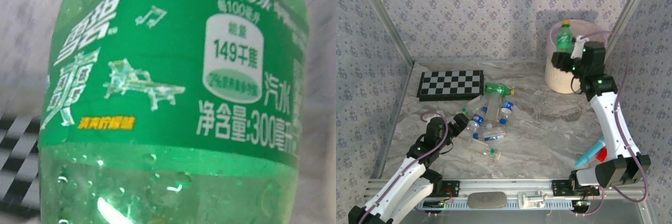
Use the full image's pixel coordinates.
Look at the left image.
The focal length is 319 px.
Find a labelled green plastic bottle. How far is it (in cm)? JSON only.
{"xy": [168, 120], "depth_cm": 6.2}
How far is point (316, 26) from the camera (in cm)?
41.4
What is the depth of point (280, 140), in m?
0.070
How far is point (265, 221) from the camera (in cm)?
6.9
